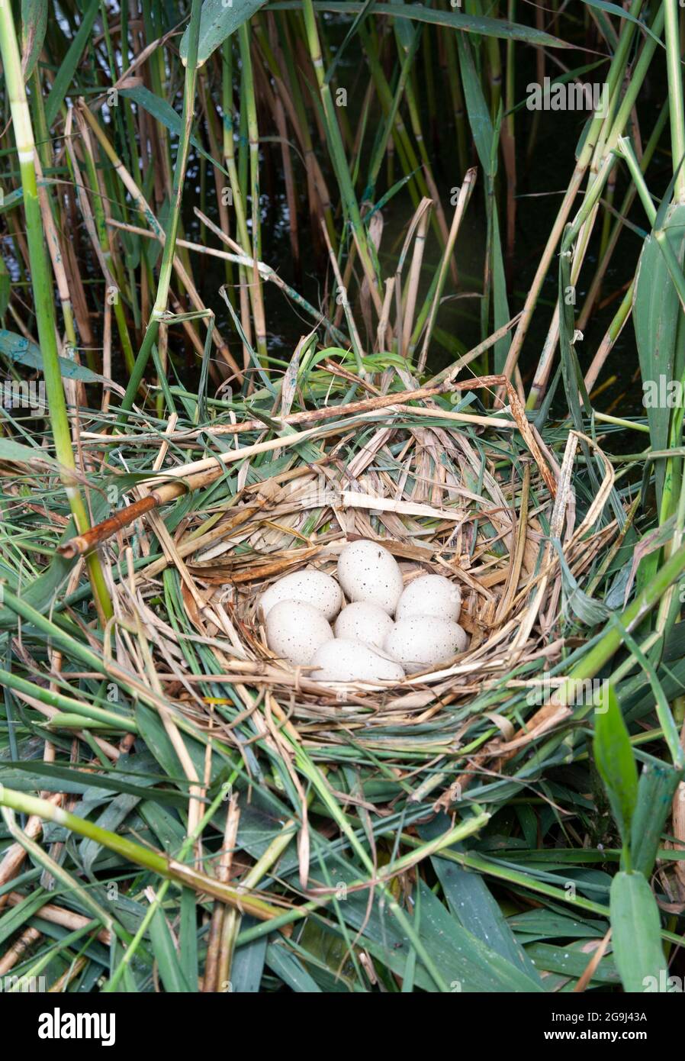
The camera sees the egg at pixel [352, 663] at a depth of 765 mm.
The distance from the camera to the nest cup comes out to 862 mm.
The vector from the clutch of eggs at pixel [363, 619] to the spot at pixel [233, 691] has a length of 127 mm.
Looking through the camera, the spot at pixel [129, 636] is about 719 mm away.
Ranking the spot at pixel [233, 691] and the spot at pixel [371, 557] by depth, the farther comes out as the spot at pixel [371, 557].
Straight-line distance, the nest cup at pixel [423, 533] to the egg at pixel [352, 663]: 125 mm.
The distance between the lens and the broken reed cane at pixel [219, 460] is 799 mm.
